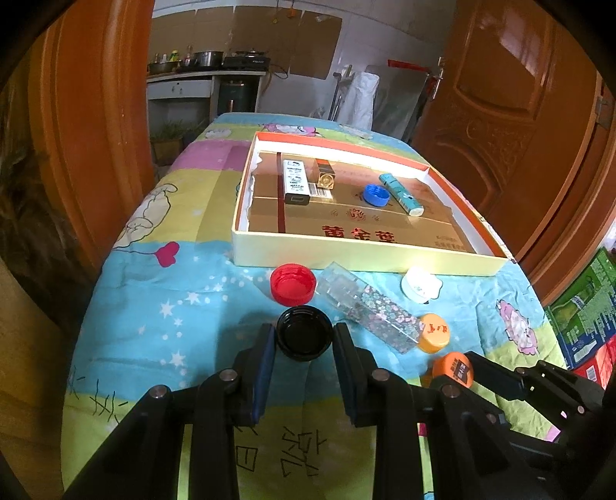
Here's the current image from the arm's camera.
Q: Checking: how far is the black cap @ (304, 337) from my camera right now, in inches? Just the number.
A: 4.9
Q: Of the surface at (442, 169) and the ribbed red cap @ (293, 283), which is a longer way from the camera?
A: surface at (442, 169)
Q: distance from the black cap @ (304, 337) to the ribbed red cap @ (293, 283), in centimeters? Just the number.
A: 4.4
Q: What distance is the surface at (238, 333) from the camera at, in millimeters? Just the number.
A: 133
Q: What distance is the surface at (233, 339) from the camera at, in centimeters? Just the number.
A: 13.0
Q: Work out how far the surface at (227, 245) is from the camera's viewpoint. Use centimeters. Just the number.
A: 17.8
